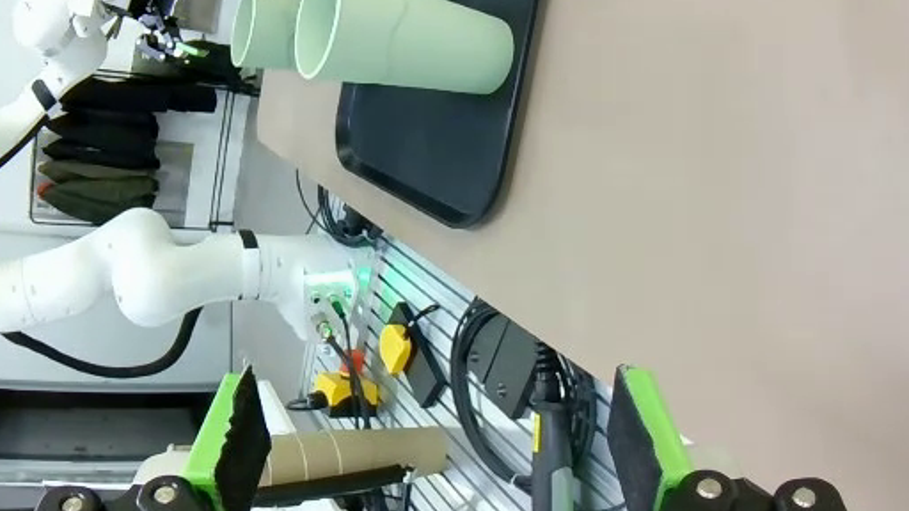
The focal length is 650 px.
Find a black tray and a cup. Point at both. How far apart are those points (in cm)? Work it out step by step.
Black tray: pixel (435, 149), depth ≈ 60.5 cm
Cup: pixel (368, 27), depth ≈ 43.2 cm
Offset across the image ≈ 8.6 cm
Depth offset = 60.5 − 43.2 = 17.3 cm
Straight-line distance = √(offset across the image² + depth offset²) = √(8.6² + 17.3²) = 19.3 cm
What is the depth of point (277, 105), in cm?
103.4
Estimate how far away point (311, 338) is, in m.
1.05
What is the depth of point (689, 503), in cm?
9.1
